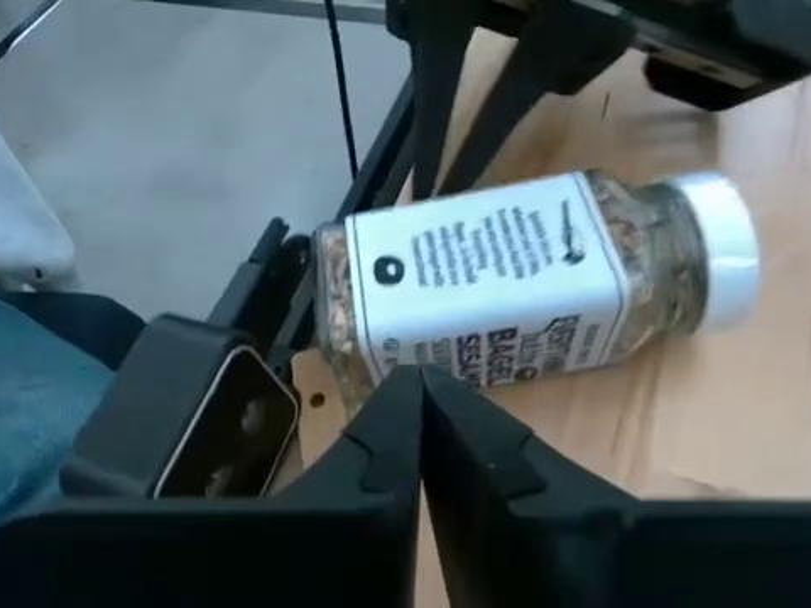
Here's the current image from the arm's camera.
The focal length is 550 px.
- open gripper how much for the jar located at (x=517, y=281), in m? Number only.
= 0.052
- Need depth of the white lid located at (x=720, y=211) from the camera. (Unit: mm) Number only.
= 131
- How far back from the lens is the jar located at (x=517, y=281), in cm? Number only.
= 12.9
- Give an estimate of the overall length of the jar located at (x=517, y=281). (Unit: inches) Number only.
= 4.2
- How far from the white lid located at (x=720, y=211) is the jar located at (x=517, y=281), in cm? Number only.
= 5.2
